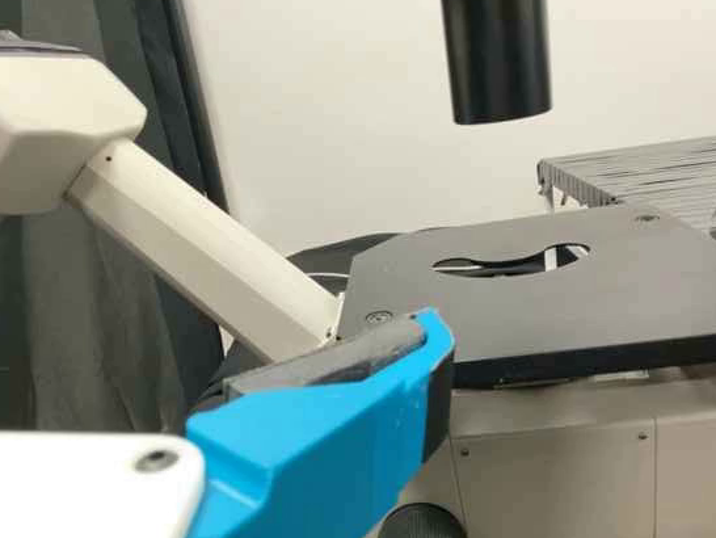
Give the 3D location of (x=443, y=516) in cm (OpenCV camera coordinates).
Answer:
(4.0, 11.6, 27.5)

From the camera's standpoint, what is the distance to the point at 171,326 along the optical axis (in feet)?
3.634

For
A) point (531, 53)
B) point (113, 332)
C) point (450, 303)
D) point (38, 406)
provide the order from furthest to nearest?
point (113, 332) → point (38, 406) → point (450, 303) → point (531, 53)

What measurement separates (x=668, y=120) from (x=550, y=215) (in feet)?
2.167

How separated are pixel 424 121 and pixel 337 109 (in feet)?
0.476

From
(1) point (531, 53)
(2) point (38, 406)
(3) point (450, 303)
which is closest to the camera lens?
(1) point (531, 53)

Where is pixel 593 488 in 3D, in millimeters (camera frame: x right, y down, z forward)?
(109, 102, 269)

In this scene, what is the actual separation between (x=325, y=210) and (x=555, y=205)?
41.9 centimetres

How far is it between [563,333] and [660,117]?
0.810 m

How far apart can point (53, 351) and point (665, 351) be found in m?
0.870

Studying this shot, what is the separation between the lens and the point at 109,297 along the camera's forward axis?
38.04 inches

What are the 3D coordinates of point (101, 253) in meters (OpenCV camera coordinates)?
(-0.418, -0.025, 0.948)

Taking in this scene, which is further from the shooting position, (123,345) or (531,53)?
(123,345)

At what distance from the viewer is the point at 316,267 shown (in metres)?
0.882

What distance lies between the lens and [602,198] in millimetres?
525

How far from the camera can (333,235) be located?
101.9 centimetres

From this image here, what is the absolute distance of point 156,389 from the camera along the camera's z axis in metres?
1.071

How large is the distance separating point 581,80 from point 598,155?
9.32 inches

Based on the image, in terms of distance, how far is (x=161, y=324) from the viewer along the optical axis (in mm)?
1082

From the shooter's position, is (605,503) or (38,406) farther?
(38,406)

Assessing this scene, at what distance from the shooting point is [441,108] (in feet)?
3.029

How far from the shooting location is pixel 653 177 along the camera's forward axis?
1.789 ft

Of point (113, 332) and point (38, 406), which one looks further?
point (113, 332)
